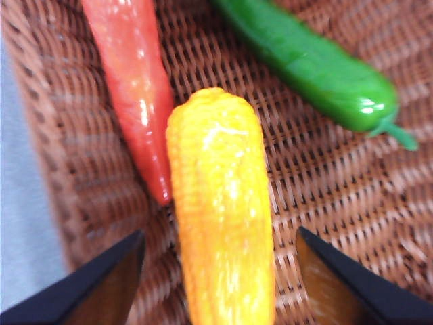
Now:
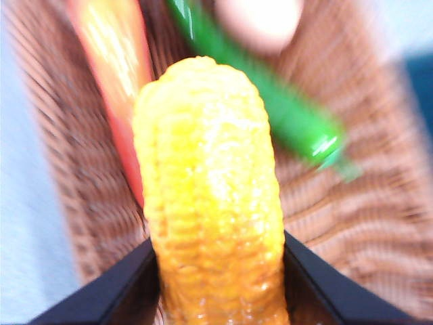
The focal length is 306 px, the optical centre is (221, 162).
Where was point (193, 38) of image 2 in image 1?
out of view
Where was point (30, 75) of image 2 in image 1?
[2, 16]
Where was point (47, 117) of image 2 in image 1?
[25, 70]
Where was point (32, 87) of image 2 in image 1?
[5, 30]
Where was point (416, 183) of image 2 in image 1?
out of view
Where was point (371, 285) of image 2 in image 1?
[425, 276]
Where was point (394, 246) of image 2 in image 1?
out of view
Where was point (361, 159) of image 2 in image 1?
[423, 122]
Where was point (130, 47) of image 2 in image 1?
out of view
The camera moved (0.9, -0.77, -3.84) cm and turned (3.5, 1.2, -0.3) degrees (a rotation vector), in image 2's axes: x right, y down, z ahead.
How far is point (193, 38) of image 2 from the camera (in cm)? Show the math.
Match in image 1: out of view, so can't triangulate
Estimated depth ≈ 20.4 cm
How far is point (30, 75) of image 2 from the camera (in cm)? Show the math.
Match in image 1: (2, 16)
Lens distortion: small
Without the rotation = (2, 16) rotated by (-3.5, -1.2, 0.3) degrees = (-1, 35)
Disparity in y = 35 - 75 = -40 px
Pixels from centre = 35 - 162 = -127 px
Depth = (focal length × move down - pixels from centre × move ahead) / disparity = (306 × (-0.77) - (-127) × (-3.84)) / (-40) = (-235.62 - 487.68) / (-40) = -723.3 / (-40) = 18.1 cm
